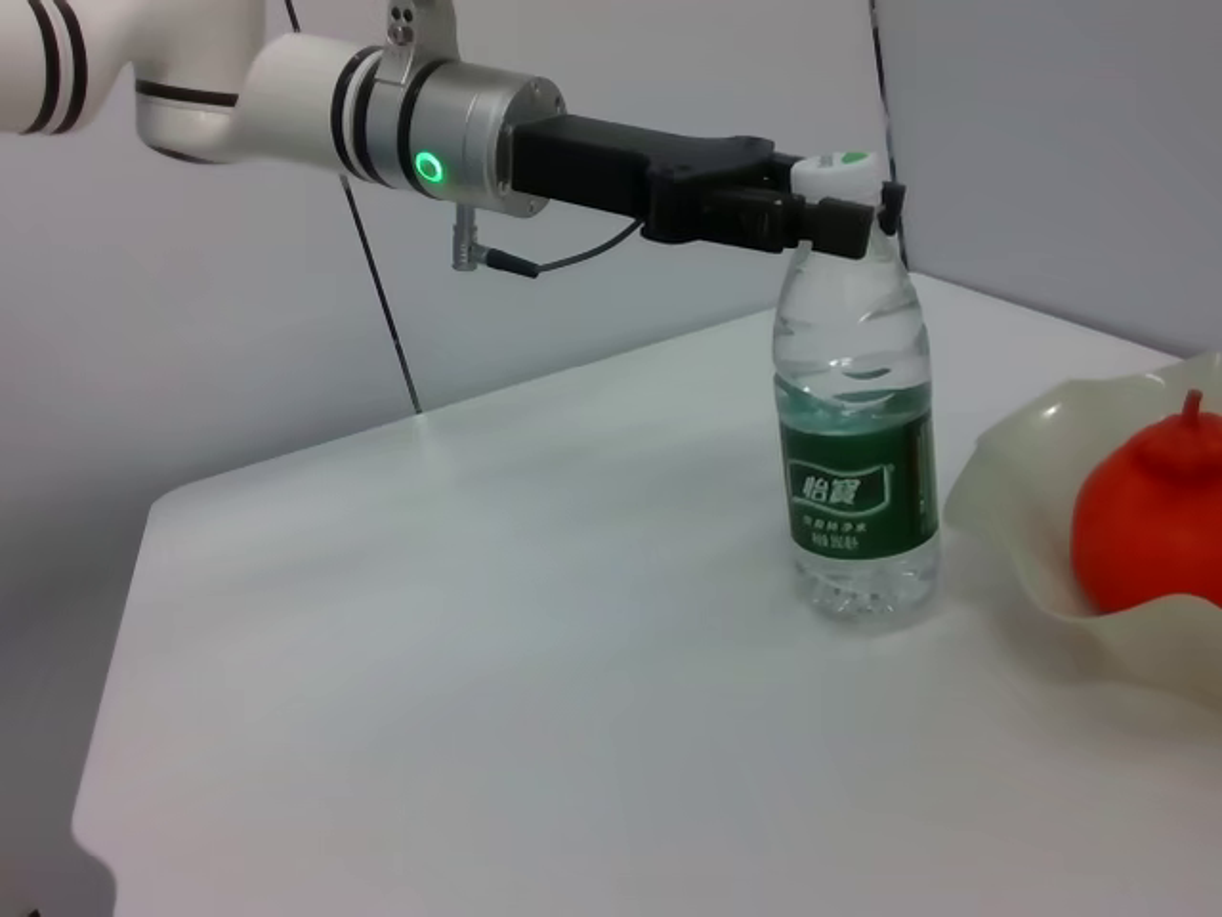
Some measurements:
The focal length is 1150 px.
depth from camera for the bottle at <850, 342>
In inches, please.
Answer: 17.1 inches.
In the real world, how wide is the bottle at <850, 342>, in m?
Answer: 0.057 meters.
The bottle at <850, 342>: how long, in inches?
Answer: 5.8 inches.
